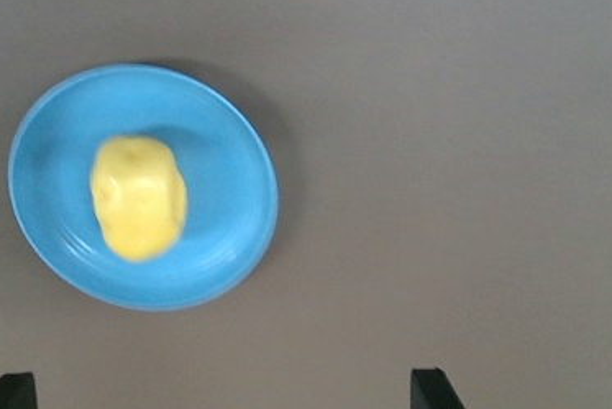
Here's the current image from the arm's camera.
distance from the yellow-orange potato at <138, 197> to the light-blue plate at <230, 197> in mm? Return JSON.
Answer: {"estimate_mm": 76}
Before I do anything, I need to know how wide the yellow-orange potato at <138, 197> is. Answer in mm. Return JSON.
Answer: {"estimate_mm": 64}
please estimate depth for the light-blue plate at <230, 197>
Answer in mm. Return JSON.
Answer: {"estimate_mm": 478}
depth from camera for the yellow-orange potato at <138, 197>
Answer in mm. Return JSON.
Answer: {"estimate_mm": 431}
